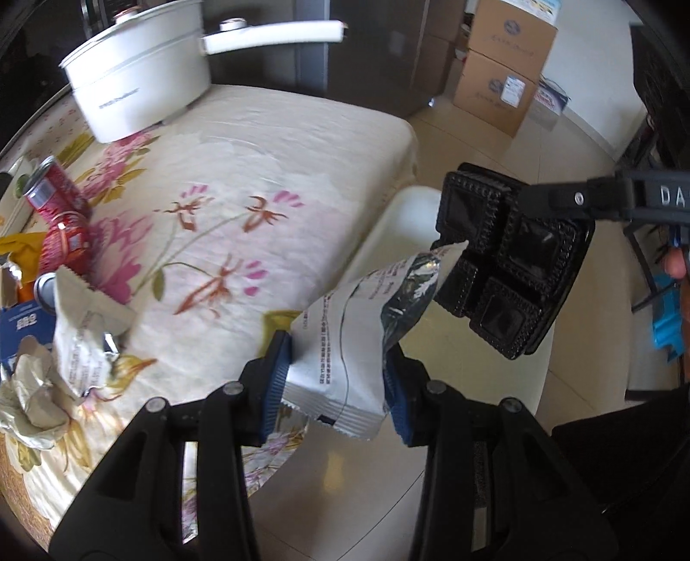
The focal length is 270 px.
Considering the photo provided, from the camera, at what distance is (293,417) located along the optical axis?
8.77 inches

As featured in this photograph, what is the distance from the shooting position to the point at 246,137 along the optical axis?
241 mm

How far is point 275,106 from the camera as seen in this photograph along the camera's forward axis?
27.6 centimetres

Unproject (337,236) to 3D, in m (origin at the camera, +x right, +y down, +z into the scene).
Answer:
(0.003, -0.024, 0.180)

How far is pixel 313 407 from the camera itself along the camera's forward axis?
101mm

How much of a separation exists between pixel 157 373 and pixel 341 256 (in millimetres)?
145

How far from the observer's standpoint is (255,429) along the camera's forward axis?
6.3 centimetres

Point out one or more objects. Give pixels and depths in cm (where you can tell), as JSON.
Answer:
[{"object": "white bin", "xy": [401, 212], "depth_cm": 27.9}, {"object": "blue box", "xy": [22, 328]}, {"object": "crumpled wrapper", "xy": [78, 328]}, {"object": "floral cloth", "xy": [259, 173], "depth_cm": 21.1}, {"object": "long handle", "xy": [280, 36]}, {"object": "black tray", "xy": [513, 263], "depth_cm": 13.1}]

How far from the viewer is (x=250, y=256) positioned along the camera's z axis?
0.553 feet

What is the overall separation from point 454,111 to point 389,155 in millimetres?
971

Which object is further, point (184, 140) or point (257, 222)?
point (184, 140)

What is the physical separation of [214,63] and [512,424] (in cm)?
77.7

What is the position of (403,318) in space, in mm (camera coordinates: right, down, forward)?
(25, 17, 93)

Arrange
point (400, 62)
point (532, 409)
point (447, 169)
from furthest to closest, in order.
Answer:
point (447, 169), point (400, 62), point (532, 409)

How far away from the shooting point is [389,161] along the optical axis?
0.743 ft

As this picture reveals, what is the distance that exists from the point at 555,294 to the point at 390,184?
175mm

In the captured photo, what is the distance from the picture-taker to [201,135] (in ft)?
0.815

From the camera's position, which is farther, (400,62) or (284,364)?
(400,62)
